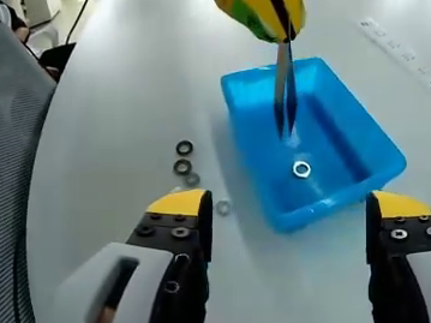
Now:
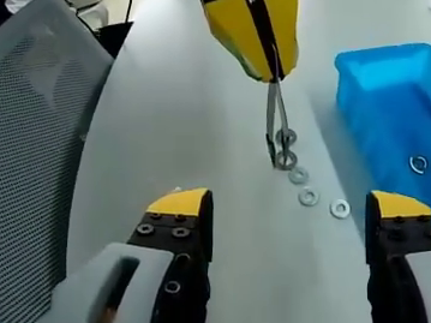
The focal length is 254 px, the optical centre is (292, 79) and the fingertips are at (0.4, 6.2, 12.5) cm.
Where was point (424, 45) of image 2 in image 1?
[314, 59]
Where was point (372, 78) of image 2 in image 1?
[258, 95]
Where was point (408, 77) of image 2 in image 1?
[301, 90]
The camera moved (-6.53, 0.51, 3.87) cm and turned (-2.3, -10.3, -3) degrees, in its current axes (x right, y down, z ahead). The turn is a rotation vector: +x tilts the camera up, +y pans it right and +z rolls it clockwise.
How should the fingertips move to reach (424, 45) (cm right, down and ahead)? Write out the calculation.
Same point in image 1: (314, 59)
Lens distortion: too large to triangulate
Depth by eye ~ 25.1 cm
Right of the camera ~ 14.5 cm
Down from the camera ~ -3.8 cm
Offset = (right, down, depth) - fingertips = (14.5, -3.8, 25.1) - (0.4, 6.2, 12.5) = (14.1, -10.0, 12.6) cm
Would closing now pinch that exact spot? no
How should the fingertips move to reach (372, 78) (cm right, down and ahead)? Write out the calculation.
Same point in image 1: (258, 95)
Lens distortion: small
With the camera's turn undone = (258, 95) rotated by (2.3, 10.3, 3) degrees = (303, 84)
Parallax in x = 303 - 372 = -69 px
Pixels from centre = 303 - 292 = 11 px
Depth = (focal length * move right - pixels from centre * move ahead) / parallax = (254 * (-6.53) - 11 * 3.87) / (-69) = (-1658.62 - 42.57) / (-69) = -1701.19 / (-69) = 24.7 cm
Right of the camera ~ 8.1 cm
Down from the camera ~ -0.1 cm
Offset = (right, down, depth) - fingertips = (8.1, -0.1, 24.7) - (0.4, 6.2, 12.5) = (7.7, -6.3, 12.2) cm
Would closing now pinch that exact spot? no
